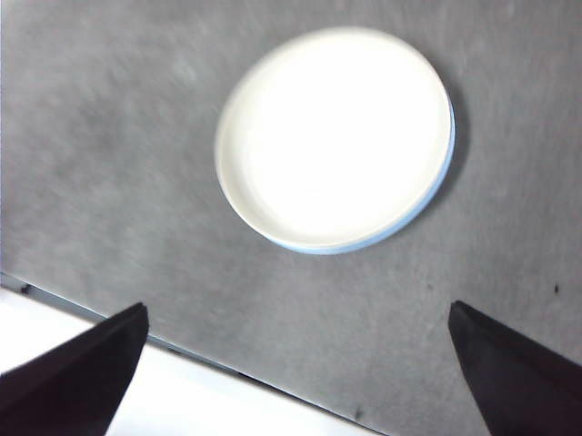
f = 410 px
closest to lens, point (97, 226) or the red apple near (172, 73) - not visible
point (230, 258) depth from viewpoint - 379mm
